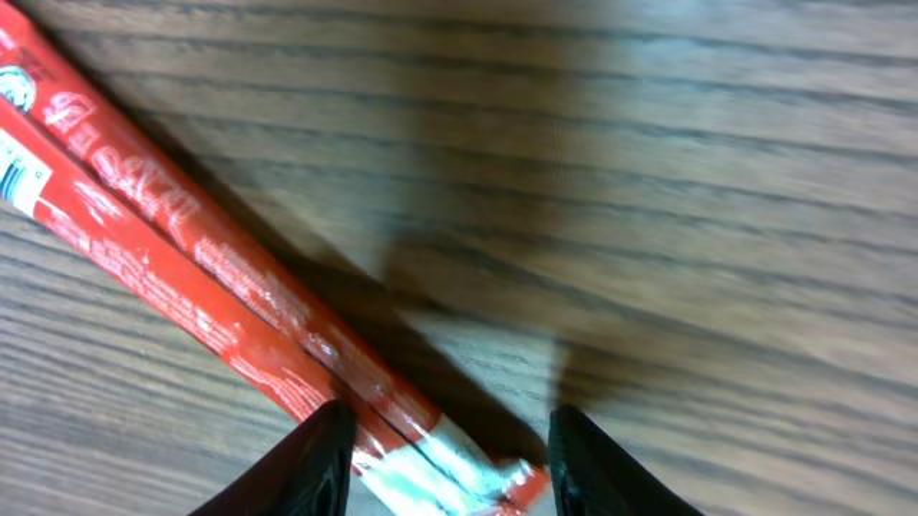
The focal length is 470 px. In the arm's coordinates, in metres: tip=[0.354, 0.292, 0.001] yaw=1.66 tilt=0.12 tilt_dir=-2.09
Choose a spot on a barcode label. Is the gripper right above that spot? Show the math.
Barcode label: pixel (23, 171)
Going straight down, the gripper lands at: (456, 410)
Offset right in the picture ≈ -0.084 m
Offset up in the picture ≈ 0.050 m
Picture right, in the arm's axes = (cos(yaw), sin(yaw)) = (cos(1.66), sin(1.66)) = (-0.089, 0.996)
Picture up, in the arm's axes = (-sin(yaw), cos(yaw)) = (-0.996, -0.089)
Move = offset right × picture right + offset up × picture up = -0.084 × (-0.089, 0.996) + 0.050 × (-0.996, -0.089) = (-0.042, -0.088) m
New position = tip + move = (0.354, 0.292) + (-0.042, -0.088) = (0.312, 0.204) m
Length of the move = √((-0.042)² + (-0.088)²) = 0.098 m
Lined up (within 0.02 m)? 0.098 ≥ 0.02, so no
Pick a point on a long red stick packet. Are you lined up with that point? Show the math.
Long red stick packet: pixel (422, 463)
Going straight down, the gripper lands at: (456, 410)
Offset right in the picture ≈ -0.007 m
Offset up in the picture ≈ -0.010 m
Picture right, in the arm's axes = (cos(yaw), sin(yaw)) = (cos(1.66), sin(1.66)) = (-0.089, 0.996)
Picture up, in the arm's axes = (-sin(yaw), cos(yaw)) = (-0.996, -0.089)
Move = offset right × picture right + offset up × picture up = -0.007 × (-0.089, 0.996) + (-0.010) × (-0.996, -0.089) = (0.011, -0.006) m
New position = tip + move = (0.354, 0.292) + (0.011, -0.006) = (0.365, 0.286) m
Length of the move = √(0.011² + (-0.006)²) = 0.013 m
Lined up (within 0.02 m)? 0.013 < 0.02, so yes
